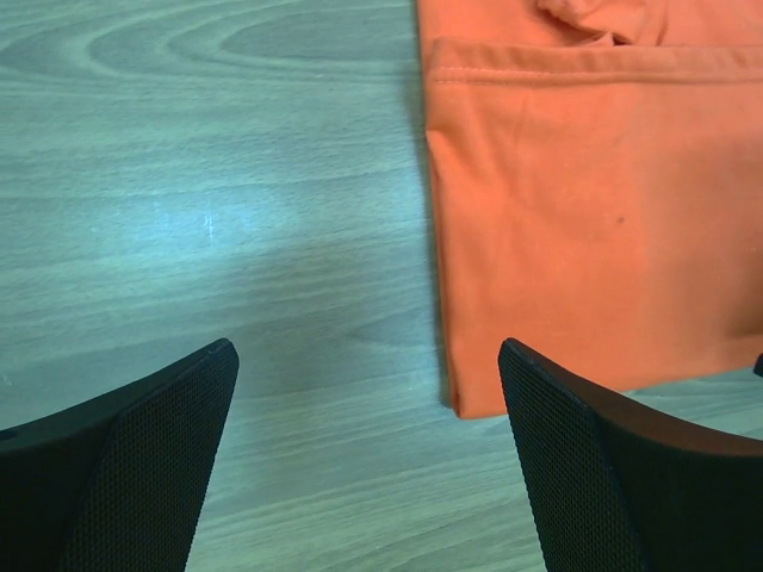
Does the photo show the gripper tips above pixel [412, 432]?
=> Yes.
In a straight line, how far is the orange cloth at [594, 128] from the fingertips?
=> Looks like 18.9cm.
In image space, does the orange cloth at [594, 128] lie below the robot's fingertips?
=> No.
